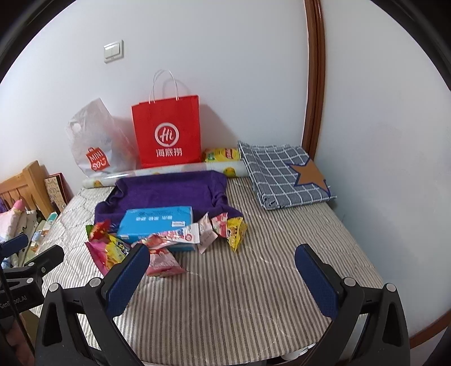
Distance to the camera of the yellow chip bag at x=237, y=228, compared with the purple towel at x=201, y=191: closer.
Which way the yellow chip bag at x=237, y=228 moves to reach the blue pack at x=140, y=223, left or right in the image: left.
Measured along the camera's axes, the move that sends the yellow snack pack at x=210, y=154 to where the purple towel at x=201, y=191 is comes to 19 mm to the left, 142 mm down and 127 mm back.
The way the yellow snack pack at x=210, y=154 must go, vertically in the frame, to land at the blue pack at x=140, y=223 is down.
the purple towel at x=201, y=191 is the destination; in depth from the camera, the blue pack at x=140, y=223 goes farther
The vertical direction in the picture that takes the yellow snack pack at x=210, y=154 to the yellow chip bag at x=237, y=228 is down.
